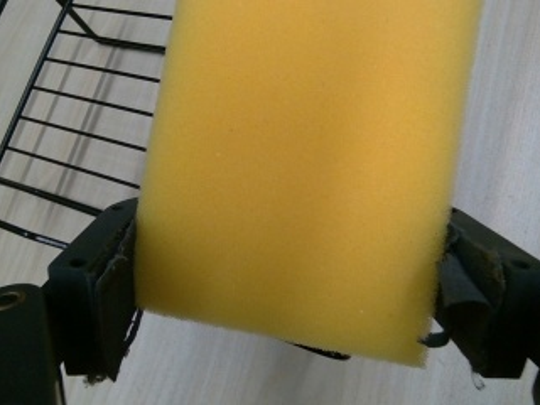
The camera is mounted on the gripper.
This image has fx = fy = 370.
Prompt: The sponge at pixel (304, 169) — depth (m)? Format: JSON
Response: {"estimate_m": 0.078}

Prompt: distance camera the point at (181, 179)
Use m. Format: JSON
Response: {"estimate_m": 0.080}

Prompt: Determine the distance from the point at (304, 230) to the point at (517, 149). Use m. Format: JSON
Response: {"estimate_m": 0.152}

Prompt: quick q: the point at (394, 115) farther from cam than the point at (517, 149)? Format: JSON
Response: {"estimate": false}

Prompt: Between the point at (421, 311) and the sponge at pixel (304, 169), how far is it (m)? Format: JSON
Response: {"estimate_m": 0.039}

